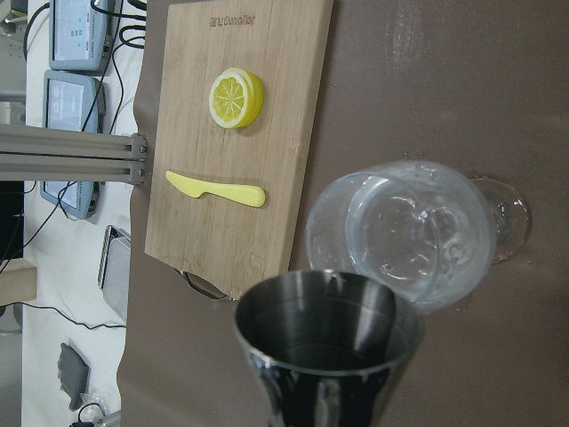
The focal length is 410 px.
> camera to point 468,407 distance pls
13.5 in
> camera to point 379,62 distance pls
14.6 in
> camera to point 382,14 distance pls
14.5 in
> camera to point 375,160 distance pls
15.0 in
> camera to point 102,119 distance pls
33.3 in
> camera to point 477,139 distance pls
12.8 in
